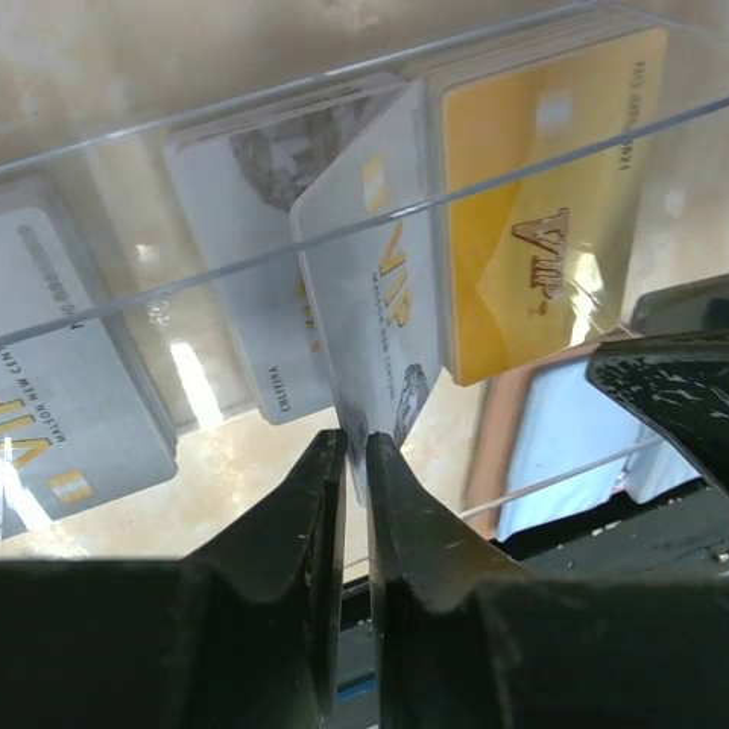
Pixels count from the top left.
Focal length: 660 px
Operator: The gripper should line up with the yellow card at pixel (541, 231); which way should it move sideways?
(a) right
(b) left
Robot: (a) right
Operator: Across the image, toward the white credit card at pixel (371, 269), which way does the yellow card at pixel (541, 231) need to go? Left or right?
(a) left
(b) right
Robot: (a) left
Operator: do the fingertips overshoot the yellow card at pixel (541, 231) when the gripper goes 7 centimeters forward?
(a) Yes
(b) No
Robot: (a) Yes
